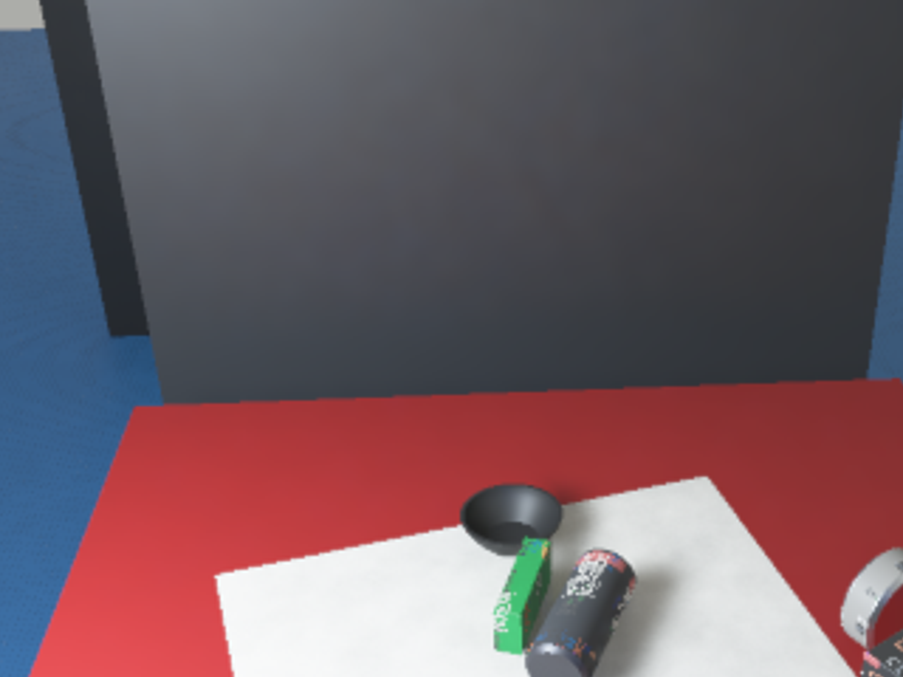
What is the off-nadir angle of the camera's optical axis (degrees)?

approx. 61°

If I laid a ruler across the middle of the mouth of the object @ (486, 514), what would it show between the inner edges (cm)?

approx. 8.6 cm

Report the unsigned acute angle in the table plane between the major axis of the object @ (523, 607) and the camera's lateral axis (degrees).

approx. 72°

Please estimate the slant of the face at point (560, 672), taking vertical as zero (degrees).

approx. 1°

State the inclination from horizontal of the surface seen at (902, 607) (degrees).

approx. 90°

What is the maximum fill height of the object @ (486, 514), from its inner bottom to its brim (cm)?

approx. 2.7 cm

